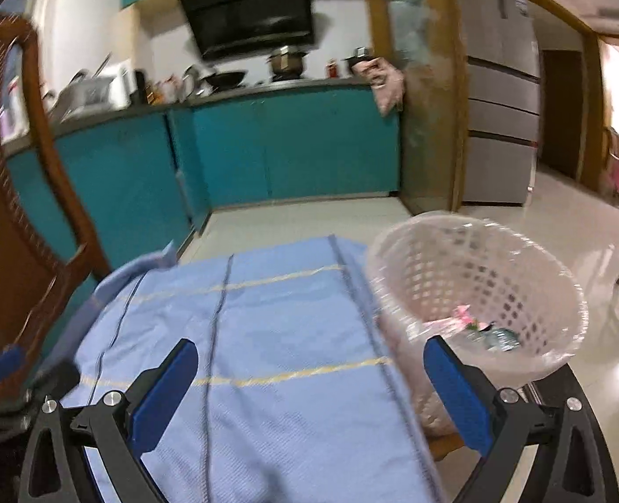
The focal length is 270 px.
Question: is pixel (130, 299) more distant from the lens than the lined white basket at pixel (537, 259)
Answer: Yes.

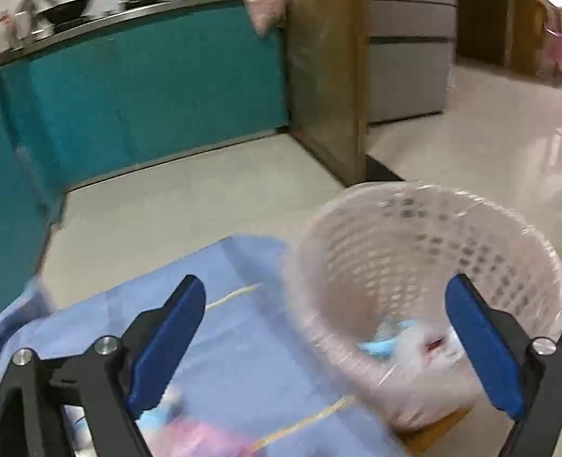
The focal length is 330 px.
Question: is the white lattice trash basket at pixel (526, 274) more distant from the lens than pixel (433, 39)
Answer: No.

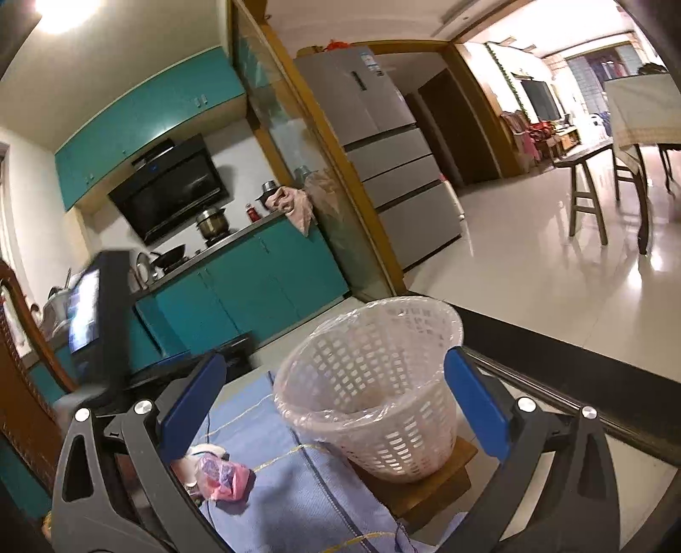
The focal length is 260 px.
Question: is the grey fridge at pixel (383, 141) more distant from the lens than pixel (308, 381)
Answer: Yes.

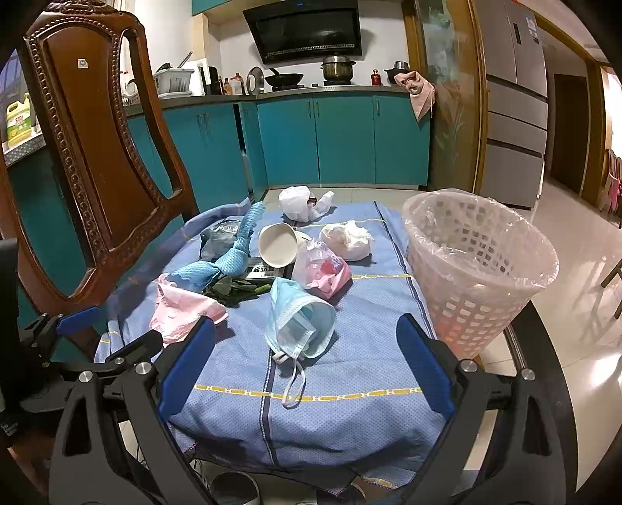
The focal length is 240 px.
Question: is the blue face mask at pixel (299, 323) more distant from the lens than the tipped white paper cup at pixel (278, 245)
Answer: No.

